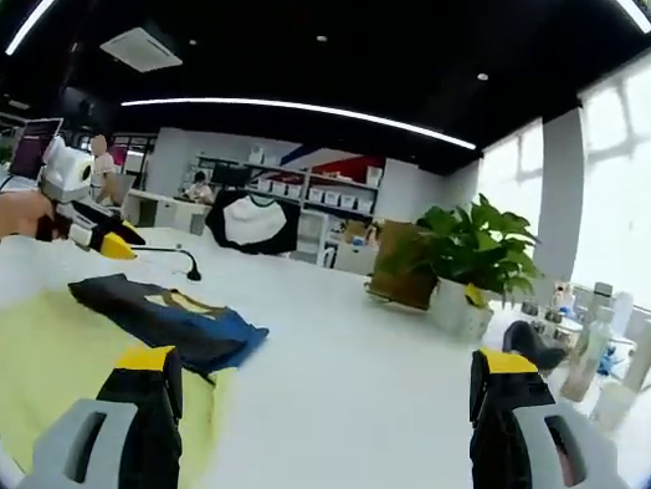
Is it the case that the garment at 168,315 lies farther from the camera than the spot at pixel 466,337? -> no
distance camera the spot at pixel 246,386
Give it in m. -> around 0.266 m
Camera-to-spot at pixel 514,200 range, in m? -> around 2.580 m
Relative to the spot at pixel 170,392, how far back does the spot at pixel 180,320 sit, in m? -> around 0.277 m
What distance separates the spot at pixel 277,174 from the camera, in m? -> around 5.368 m
What's the distance to the spot at pixel 300,351 from the camera position, in m? -> around 0.385 m
